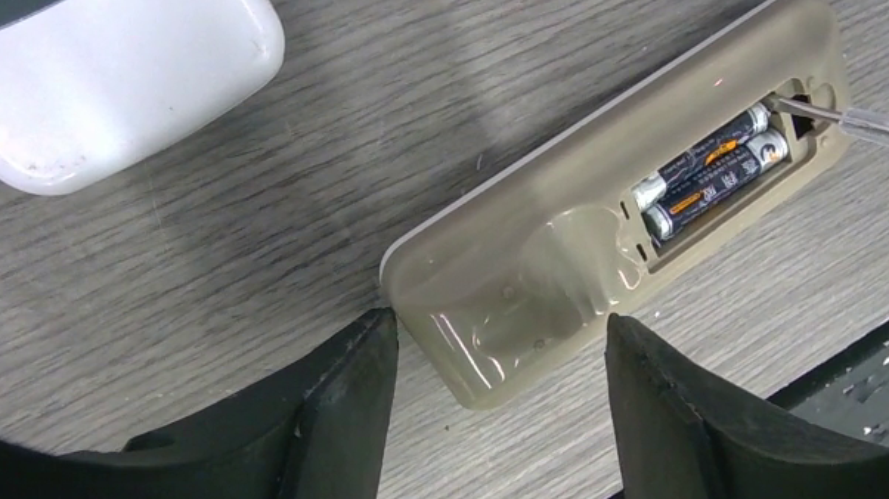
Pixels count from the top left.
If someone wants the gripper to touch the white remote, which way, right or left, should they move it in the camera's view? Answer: left
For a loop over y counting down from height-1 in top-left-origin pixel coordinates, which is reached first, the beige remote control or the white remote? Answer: the beige remote control
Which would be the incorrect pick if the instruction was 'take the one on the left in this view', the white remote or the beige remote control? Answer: the beige remote control
